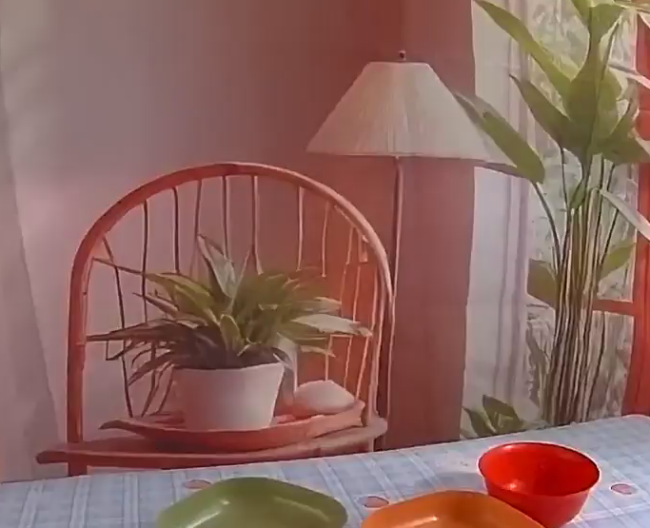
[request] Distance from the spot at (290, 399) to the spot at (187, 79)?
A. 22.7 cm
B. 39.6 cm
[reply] B
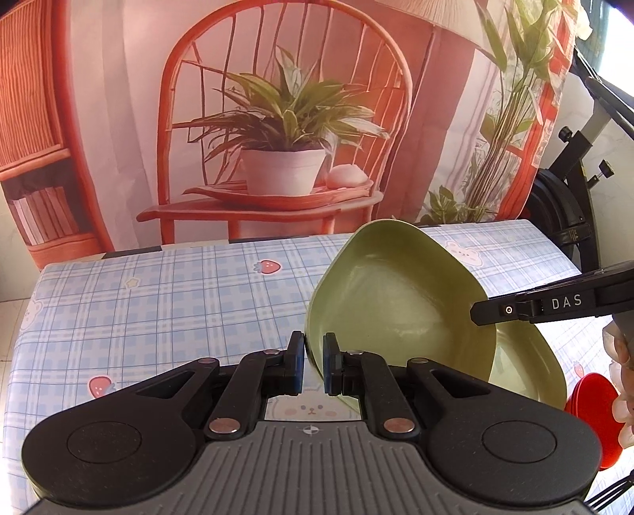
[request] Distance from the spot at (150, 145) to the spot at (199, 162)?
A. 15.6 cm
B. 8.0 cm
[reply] B
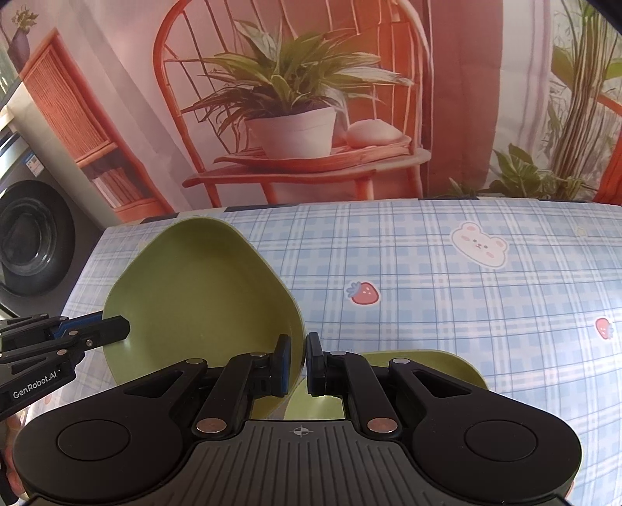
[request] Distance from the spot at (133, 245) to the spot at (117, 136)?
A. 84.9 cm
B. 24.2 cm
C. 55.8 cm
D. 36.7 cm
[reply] B
